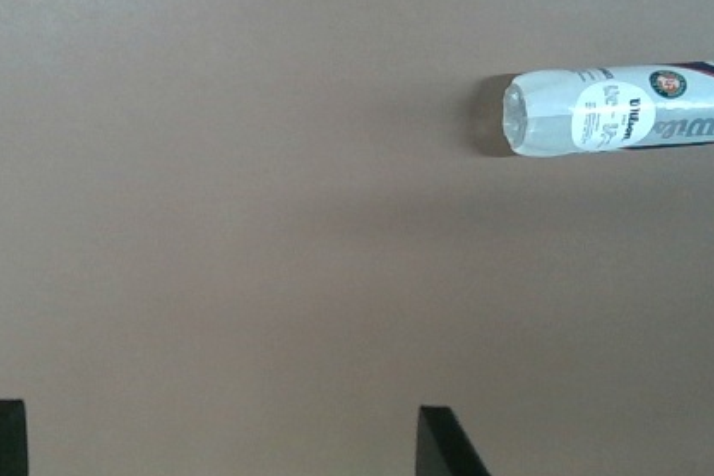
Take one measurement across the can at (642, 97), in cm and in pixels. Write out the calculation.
Actual span: about 7.0 cm
Opposite edges: (641, 66), (646, 148)
Span in pixels = sqrt((646 - 641)^2 + (148 - 66)^2) = 82 px
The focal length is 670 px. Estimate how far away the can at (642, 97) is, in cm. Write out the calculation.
Distance = focal length * actual span / span in pixels = 670 * 7.0 / 82 = 57.2 cm
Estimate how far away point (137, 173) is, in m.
0.633
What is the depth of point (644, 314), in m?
0.671
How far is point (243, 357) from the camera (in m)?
0.679
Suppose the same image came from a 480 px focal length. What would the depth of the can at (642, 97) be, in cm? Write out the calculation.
Distance = focal length * actual span / span in pixels = 480 * 7.0 / 82 = 41.0 cm
